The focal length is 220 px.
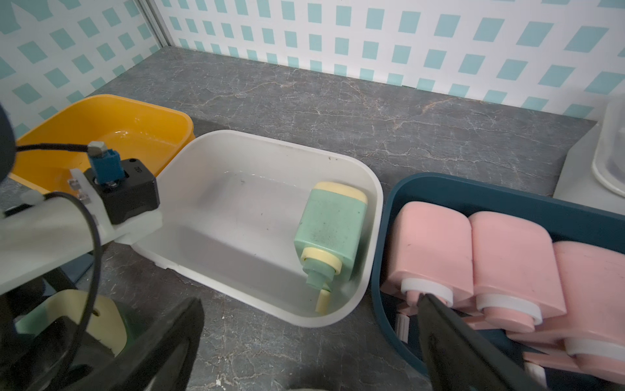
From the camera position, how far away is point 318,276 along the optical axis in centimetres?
17.5

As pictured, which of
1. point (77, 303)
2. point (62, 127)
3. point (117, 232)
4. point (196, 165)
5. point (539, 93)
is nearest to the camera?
point (117, 232)

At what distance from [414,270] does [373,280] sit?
3.1cm

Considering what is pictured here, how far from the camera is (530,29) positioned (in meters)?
0.324

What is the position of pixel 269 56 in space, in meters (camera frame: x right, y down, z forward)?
(-0.094, -0.307, 0.542)

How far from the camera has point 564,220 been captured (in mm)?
203

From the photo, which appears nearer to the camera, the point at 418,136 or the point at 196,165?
the point at 196,165

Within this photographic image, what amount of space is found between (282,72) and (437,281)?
468 millimetres

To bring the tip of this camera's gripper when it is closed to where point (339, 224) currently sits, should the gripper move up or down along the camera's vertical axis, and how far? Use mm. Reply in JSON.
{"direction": "up", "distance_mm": 24}

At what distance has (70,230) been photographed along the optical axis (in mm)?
132

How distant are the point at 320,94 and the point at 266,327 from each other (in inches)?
14.76

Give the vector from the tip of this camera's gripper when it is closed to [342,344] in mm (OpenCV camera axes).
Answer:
(32, 84, 109)

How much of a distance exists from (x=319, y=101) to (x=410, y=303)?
350mm

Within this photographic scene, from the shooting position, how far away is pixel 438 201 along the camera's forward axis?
242 millimetres

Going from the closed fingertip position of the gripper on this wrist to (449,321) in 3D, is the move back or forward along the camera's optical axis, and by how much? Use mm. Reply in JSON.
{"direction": "back", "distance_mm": 17}

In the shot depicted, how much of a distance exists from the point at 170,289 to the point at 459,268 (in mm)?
280

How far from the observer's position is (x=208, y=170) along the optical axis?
0.305m

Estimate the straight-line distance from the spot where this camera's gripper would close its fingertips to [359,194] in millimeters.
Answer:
121

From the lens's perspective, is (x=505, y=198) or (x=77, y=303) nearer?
(x=77, y=303)

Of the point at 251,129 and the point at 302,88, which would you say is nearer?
the point at 251,129

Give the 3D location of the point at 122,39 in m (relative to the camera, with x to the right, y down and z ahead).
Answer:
(-0.478, -0.360, 0.562)

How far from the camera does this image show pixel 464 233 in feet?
0.564

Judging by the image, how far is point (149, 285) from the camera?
0.809 feet

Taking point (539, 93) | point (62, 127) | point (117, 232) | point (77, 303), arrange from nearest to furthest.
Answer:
point (117, 232), point (77, 303), point (62, 127), point (539, 93)

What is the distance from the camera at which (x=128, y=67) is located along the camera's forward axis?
1.944 feet

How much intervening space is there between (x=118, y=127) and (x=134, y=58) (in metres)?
0.338

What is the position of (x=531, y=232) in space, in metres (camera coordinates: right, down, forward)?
(0.173, 0.031, 0.168)
